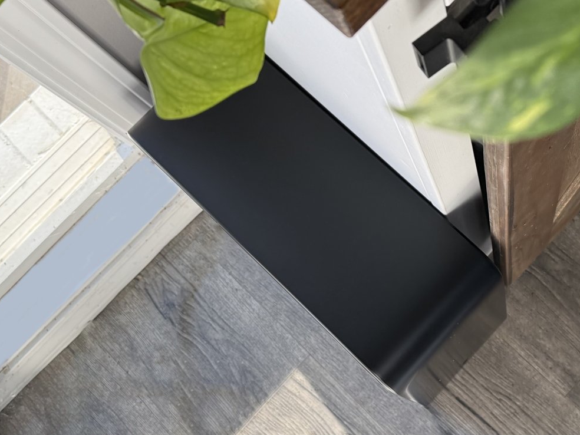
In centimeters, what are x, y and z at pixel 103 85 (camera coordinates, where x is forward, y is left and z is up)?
(76, 21, 15)

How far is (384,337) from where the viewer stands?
2.11 feet

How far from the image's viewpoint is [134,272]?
4.20 ft

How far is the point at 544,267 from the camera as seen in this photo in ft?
3.72

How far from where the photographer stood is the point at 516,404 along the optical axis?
44.0 inches

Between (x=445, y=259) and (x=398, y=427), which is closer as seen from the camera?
(x=445, y=259)

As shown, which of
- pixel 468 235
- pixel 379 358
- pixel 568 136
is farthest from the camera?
pixel 468 235

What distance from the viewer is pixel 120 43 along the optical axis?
0.73 meters

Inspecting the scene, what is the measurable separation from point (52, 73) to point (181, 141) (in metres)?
0.15

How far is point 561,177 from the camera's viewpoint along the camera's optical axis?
1.89ft

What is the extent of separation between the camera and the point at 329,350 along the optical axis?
3.94 ft

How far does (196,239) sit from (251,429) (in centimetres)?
36

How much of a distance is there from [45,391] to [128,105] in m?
0.69

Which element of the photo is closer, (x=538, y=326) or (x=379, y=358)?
(x=379, y=358)

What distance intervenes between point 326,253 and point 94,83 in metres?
0.33

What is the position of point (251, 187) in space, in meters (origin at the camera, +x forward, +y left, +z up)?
(0.68, 0.04, 0.03)

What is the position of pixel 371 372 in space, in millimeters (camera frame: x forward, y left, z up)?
(648, -78, -150)

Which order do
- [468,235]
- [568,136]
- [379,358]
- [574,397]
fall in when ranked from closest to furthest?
[568,136] < [379,358] < [468,235] < [574,397]

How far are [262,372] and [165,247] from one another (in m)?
0.30

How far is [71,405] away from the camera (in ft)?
4.12

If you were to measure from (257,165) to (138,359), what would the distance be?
701 millimetres

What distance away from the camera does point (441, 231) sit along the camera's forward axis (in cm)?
66

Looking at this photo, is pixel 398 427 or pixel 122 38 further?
pixel 398 427
